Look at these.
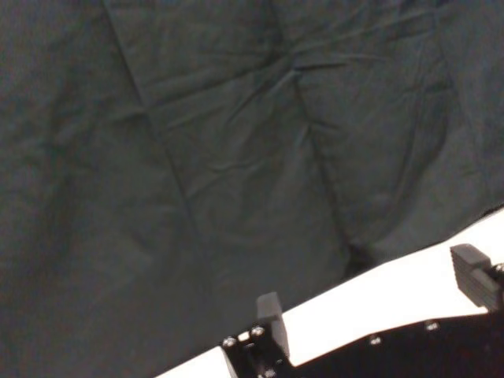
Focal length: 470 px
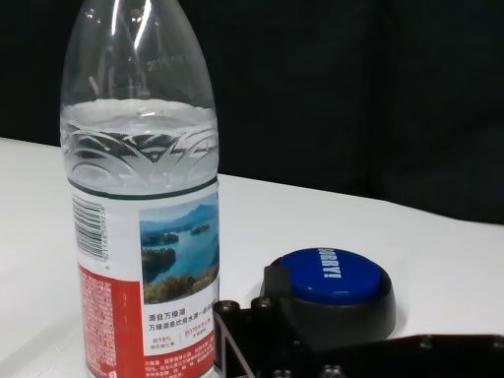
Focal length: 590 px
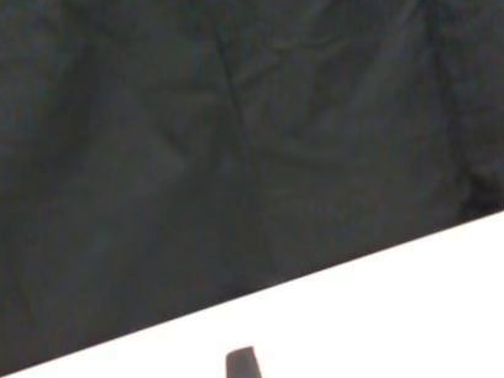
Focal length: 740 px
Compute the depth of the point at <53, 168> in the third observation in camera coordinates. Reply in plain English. The point at <53, 168> in the third observation sits about 21.6 inches away.
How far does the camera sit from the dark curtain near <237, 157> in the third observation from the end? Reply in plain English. About 19.3 inches.
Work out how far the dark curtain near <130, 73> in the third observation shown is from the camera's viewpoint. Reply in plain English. Roughly 21.3 inches.
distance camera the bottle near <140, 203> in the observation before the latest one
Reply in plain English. About 8.9 inches.
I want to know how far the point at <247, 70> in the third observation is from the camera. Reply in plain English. I'd estimate 21.7 inches.
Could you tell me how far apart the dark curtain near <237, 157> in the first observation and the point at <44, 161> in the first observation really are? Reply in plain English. 7.1 inches
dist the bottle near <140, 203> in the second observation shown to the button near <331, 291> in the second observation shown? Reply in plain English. approx 6.2 inches
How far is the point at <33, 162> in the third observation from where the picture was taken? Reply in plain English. Looks like 21.4 inches.
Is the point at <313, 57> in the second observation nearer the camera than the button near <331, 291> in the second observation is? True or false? False.
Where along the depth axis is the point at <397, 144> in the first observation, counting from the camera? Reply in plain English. The point at <397, 144> in the first observation sits about 21.6 inches away.
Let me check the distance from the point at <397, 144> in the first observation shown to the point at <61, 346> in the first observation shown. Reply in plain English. The distance is about 16.3 inches.
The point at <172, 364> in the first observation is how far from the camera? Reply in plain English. Looks like 19.9 inches.
